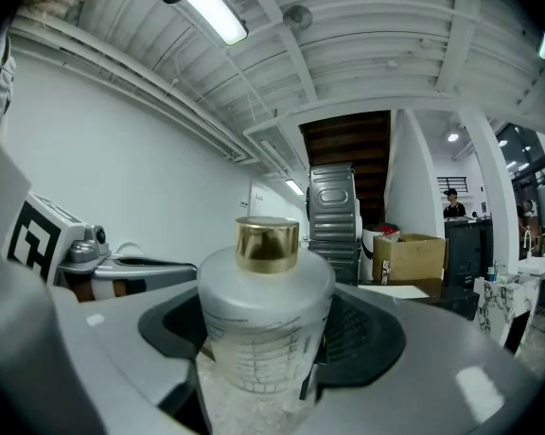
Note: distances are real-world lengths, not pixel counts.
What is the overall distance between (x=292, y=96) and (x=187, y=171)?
1.661m

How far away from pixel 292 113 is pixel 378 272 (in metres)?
1.918

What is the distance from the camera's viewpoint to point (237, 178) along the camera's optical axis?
2.524 m

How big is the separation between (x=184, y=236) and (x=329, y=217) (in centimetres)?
175.5

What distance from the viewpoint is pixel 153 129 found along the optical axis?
1.198m

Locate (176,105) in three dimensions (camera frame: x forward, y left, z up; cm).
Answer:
(114.6, 106.4, 124.6)

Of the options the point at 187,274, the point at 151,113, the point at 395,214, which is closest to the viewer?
the point at 187,274

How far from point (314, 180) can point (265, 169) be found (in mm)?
1906

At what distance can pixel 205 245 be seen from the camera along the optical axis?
195.9 cm

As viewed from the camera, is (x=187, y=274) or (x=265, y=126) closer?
(x=187, y=274)

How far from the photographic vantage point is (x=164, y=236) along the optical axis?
1.426m

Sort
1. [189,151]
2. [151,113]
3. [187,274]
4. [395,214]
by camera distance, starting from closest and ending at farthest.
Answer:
[187,274], [151,113], [189,151], [395,214]

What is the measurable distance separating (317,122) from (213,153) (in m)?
1.625

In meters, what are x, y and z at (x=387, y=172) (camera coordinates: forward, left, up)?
(1.839, -1.801, 0.689)

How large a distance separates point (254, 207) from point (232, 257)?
9.761ft

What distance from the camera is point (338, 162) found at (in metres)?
1.992

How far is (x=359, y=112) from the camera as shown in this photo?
1.282 meters

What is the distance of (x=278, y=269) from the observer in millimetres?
61

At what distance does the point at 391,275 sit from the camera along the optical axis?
870 millimetres

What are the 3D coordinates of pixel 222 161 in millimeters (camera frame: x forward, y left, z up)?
(2214, 829, 942)

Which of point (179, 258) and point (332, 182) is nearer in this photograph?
point (332, 182)

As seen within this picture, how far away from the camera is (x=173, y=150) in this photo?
1468mm
